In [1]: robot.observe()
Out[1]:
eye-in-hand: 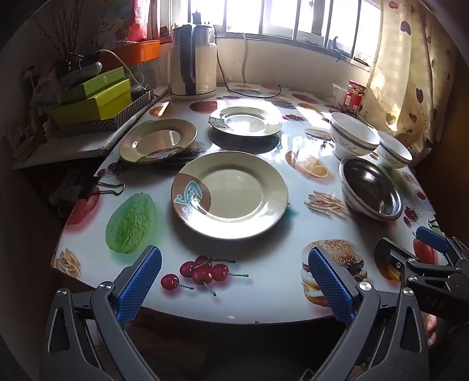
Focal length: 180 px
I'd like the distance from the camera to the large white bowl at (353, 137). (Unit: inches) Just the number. 9.4
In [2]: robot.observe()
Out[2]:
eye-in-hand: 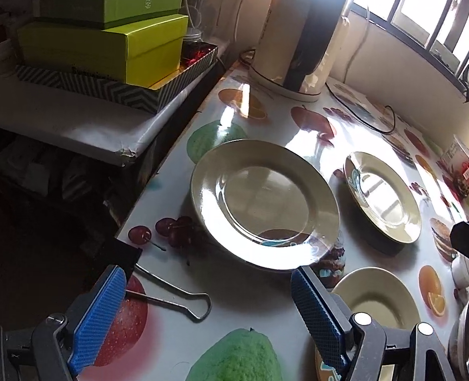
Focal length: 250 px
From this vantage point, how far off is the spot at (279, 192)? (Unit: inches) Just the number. 9.6
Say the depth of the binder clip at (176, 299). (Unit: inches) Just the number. 6.5
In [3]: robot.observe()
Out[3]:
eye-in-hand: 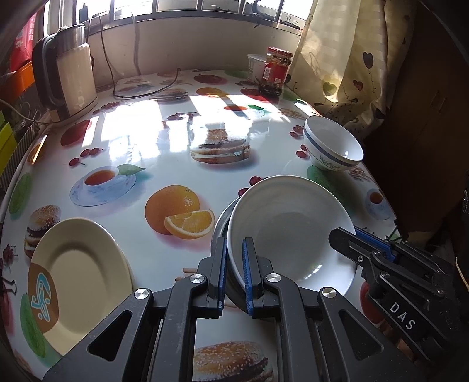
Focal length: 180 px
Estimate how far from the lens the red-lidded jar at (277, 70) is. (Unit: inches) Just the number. 14.0
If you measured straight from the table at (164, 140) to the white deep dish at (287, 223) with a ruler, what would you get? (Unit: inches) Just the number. 8.5
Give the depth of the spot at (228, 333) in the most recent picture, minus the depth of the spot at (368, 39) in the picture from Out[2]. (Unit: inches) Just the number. -13.5
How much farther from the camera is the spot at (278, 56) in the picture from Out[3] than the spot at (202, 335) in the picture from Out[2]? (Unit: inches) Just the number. 6.8
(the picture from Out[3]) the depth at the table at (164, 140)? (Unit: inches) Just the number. 10.1
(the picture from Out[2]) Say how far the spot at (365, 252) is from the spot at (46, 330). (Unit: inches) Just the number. 10.9
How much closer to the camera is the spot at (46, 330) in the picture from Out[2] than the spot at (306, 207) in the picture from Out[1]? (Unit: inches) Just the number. 6.9
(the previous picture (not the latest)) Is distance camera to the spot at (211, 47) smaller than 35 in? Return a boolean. true
